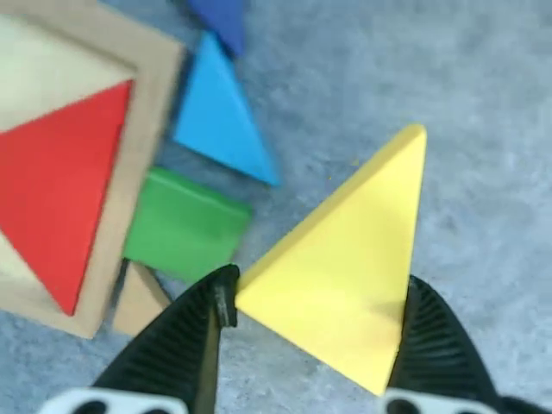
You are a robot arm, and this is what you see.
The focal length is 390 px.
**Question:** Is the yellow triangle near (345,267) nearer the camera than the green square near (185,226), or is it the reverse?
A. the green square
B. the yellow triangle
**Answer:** B

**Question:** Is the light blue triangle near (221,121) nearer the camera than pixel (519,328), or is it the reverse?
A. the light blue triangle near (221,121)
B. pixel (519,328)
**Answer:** A

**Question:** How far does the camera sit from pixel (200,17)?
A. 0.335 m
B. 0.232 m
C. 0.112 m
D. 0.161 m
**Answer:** C

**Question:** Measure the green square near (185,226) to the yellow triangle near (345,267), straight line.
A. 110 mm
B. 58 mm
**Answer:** B

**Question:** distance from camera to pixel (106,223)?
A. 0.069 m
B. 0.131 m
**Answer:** B

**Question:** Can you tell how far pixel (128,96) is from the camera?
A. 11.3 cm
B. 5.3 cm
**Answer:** A

